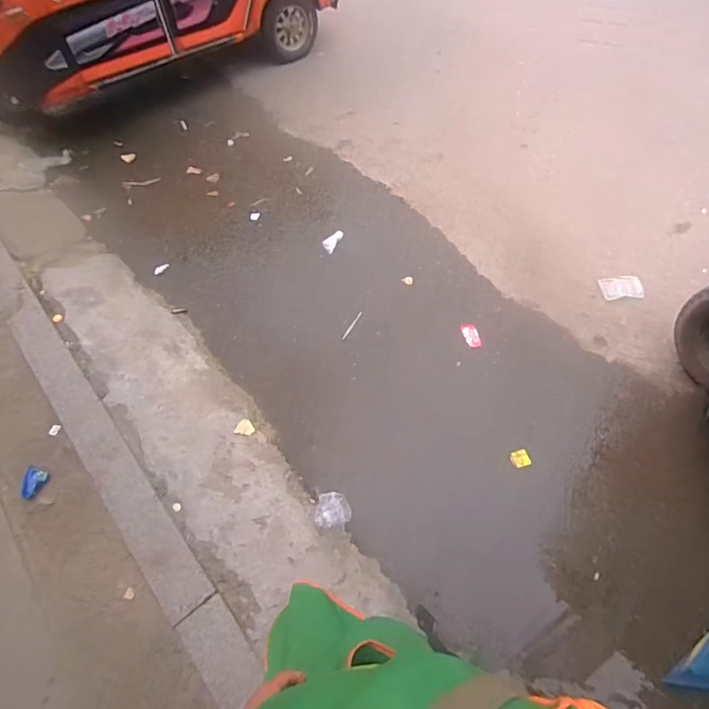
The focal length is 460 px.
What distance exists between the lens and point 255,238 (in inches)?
90.64

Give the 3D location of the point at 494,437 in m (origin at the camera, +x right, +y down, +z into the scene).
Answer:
(0.511, 0.303, 1.687)

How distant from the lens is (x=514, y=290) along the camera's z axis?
2.089 meters

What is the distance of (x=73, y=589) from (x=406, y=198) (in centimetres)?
214.8

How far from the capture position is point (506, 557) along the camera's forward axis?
1.458 meters

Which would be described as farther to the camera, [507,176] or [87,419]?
[507,176]

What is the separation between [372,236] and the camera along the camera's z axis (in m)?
2.308

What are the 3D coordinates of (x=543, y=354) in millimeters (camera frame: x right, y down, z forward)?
(778, -2, 1900)

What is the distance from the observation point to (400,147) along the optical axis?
267.6 centimetres

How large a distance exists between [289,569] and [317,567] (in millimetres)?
86

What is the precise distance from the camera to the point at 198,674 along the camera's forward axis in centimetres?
117.9

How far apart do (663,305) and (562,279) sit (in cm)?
41.6

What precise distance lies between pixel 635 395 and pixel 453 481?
820 millimetres

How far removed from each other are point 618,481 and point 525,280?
0.943m

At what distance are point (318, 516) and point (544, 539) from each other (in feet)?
2.394

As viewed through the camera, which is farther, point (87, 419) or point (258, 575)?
point (87, 419)

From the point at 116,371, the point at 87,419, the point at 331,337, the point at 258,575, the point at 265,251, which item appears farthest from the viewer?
the point at 265,251

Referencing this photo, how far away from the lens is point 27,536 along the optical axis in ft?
4.359

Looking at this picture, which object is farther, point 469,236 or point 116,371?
point 469,236

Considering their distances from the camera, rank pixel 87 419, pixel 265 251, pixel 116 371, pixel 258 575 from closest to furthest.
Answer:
pixel 258 575 < pixel 87 419 < pixel 116 371 < pixel 265 251

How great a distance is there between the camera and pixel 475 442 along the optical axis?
1.670 metres

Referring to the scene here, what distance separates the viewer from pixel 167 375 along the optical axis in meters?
1.759

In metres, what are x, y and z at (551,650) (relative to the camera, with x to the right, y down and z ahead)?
(0.582, 0.875, 1.365)
